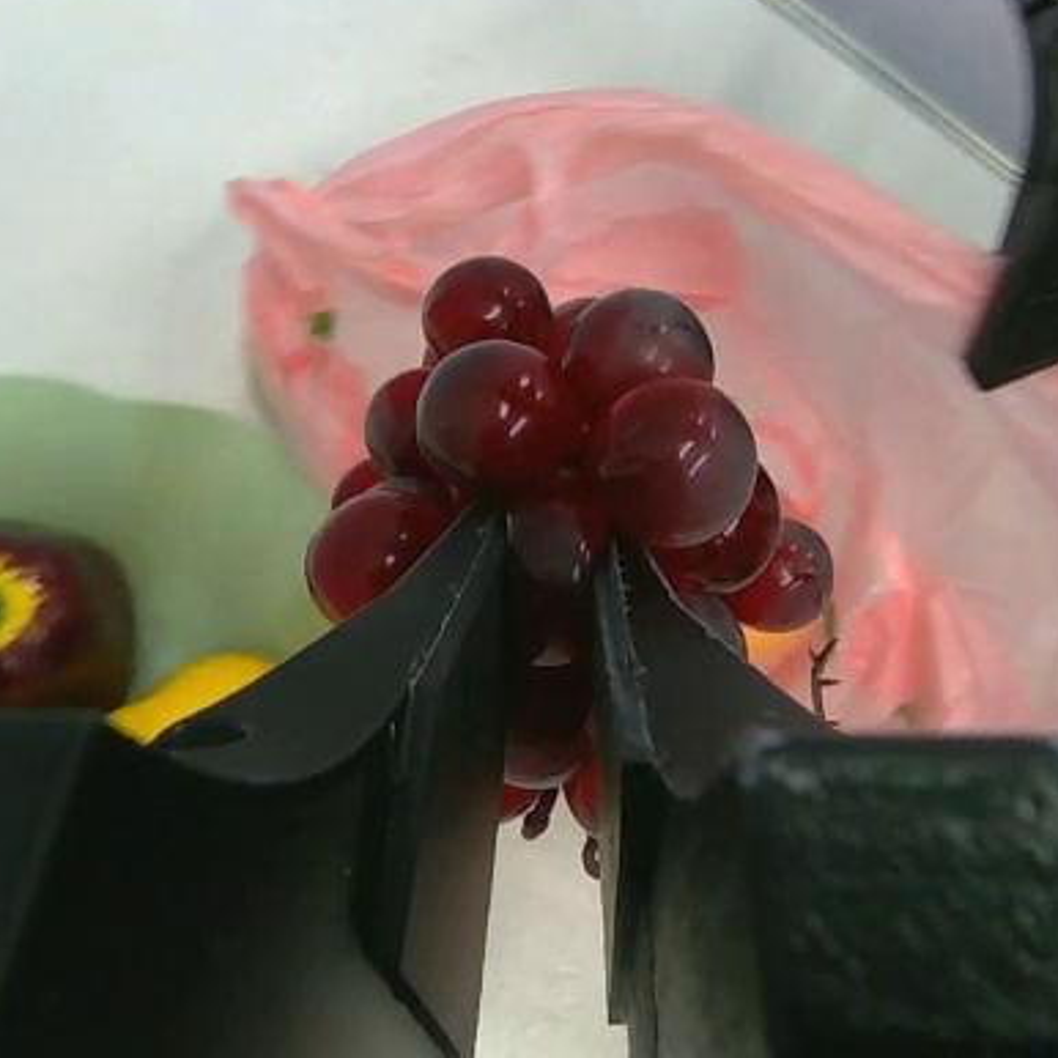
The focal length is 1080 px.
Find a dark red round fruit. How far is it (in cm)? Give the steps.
Position in the image: (675, 448)
Edge pixels: (638, 387), (713, 536)
Apparent span = √((713 - 638)² + (536 - 387)²) = 167 px
Actual span ≈ 2.0 cm
Depth = focal length × actual span / apparent span = 1080 × 2.0 / 167 = 12.9 cm
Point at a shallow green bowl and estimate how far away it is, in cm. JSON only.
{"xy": [182, 489], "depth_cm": 33.7}
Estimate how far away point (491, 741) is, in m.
0.120
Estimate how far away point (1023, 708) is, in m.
0.405
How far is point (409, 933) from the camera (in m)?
0.070
